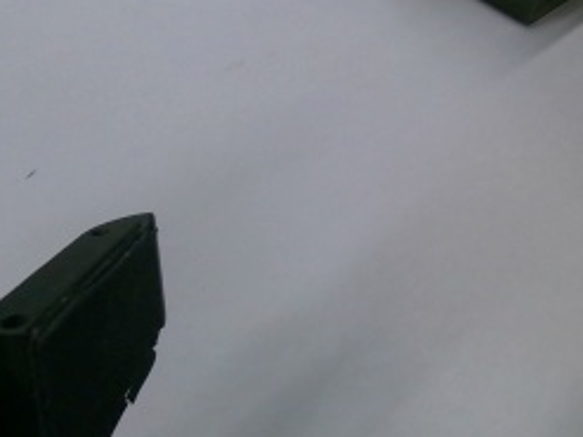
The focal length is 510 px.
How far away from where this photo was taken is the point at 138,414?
16.2 centimetres

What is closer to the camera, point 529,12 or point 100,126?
point 100,126

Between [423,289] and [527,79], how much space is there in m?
0.136

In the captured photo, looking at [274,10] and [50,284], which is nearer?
[50,284]

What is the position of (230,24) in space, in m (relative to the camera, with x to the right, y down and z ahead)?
(-0.033, -0.105, 0.277)

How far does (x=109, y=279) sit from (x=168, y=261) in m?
0.116

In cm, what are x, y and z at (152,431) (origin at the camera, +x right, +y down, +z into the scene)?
(-4.2, 6.4, 15.9)

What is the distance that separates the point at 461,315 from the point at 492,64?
14.4 centimetres

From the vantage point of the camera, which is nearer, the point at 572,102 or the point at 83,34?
the point at 572,102

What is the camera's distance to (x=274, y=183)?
213 mm

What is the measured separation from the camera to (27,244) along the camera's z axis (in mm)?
198

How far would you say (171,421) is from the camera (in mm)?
160

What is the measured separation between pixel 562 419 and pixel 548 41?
0.202 metres

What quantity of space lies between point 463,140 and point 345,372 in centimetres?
11.9

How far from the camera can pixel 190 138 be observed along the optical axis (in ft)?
0.749

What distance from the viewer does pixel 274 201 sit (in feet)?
0.682

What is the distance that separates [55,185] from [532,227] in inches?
7.59

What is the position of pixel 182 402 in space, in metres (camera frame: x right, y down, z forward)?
(-0.033, 0.057, 0.164)

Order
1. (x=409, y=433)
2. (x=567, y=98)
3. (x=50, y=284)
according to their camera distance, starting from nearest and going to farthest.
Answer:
(x=50, y=284) < (x=409, y=433) < (x=567, y=98)

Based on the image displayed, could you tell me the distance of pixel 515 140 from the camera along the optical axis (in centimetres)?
22.5

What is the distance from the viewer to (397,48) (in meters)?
0.264

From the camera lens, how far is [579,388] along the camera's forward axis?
0.529ft

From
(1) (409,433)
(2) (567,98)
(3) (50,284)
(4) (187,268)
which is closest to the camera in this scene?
(3) (50,284)
